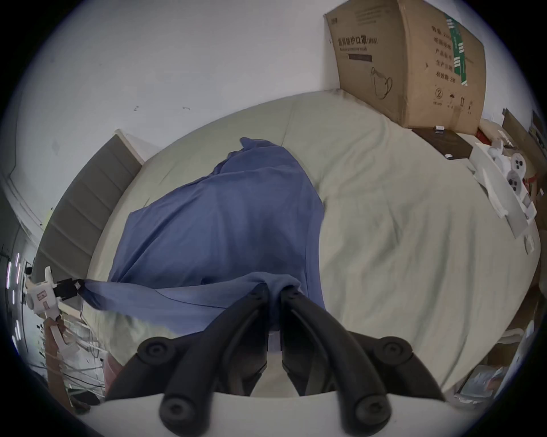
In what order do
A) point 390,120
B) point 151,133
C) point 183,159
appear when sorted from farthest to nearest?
1. point 151,133
2. point 183,159
3. point 390,120

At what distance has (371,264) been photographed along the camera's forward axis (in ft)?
0.61

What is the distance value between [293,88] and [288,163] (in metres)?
0.74

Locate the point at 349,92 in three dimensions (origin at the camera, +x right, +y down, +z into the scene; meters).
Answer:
(0.391, -0.646, 0.600)

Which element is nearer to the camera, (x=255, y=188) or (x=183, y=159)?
(x=255, y=188)

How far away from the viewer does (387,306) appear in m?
0.15

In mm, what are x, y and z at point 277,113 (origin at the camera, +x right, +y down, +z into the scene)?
(15, -442, 584)

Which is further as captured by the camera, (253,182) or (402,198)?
(253,182)

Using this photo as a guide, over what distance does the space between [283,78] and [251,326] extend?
3.368 ft

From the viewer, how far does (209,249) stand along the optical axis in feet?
0.89

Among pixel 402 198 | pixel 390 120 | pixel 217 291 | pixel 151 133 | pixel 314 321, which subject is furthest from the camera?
pixel 151 133

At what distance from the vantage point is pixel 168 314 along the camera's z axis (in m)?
0.17

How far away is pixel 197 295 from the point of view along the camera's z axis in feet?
0.54

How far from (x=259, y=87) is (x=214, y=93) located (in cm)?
26.5

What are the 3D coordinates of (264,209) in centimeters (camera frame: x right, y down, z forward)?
(-1.5, -1.7, 28.0)

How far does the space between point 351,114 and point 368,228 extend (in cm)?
44.8

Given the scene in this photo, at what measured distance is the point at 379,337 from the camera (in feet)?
0.42

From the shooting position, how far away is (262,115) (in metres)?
0.61

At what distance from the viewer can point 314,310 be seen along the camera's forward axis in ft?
0.24

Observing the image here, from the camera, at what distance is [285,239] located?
9.39 inches

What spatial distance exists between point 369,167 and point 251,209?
248mm

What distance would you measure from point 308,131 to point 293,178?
21.7 cm
